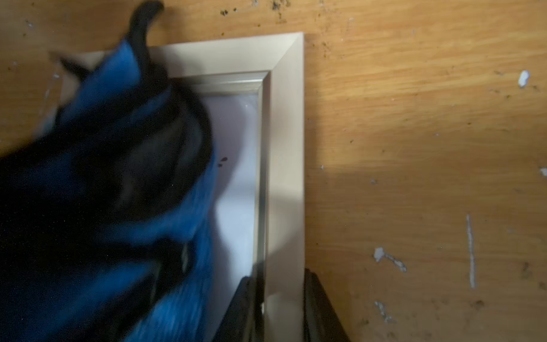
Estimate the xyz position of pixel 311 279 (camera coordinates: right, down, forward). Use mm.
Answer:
(15, 39, 79)

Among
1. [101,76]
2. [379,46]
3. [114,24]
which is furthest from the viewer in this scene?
[114,24]

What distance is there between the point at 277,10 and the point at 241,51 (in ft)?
0.15

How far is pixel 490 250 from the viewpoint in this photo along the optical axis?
97 millimetres

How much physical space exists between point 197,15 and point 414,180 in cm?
16.3

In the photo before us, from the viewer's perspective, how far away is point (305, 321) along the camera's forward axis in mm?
74

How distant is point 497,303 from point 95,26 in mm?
281

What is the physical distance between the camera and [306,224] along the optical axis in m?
0.11

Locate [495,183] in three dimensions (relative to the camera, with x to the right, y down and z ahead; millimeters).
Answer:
(108, 6, 101)

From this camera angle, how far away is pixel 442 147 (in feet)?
0.35

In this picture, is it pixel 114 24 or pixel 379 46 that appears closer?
pixel 379 46

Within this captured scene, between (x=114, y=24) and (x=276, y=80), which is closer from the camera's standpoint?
(x=276, y=80)

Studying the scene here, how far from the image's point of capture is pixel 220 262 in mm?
97

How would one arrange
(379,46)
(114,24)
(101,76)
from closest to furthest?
(101,76) < (379,46) < (114,24)

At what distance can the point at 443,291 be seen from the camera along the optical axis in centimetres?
9.6

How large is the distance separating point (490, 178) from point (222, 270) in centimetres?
13.8

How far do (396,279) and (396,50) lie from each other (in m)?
0.11

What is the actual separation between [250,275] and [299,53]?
0.10m

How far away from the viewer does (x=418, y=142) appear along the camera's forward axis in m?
0.11

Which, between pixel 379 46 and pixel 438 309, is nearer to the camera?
pixel 438 309

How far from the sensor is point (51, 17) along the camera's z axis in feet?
0.49

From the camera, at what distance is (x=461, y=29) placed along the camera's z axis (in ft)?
0.38

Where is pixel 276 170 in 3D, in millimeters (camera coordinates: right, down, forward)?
(2, 0, 93)
